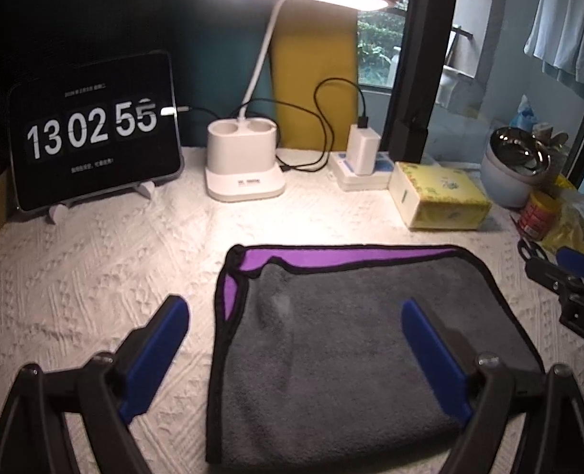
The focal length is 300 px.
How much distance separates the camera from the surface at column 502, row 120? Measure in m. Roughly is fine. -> Roughly 1.88 metres from the viewpoint.
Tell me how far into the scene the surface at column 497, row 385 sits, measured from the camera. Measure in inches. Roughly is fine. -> I'd say 2 inches.
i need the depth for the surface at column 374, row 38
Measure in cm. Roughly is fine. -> About 190 centimetres from the camera.
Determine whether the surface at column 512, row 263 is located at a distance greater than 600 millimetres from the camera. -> Nope
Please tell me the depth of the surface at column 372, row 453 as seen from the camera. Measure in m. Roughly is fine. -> Estimated at 0.15 metres.
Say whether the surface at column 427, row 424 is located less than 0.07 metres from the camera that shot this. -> Nope
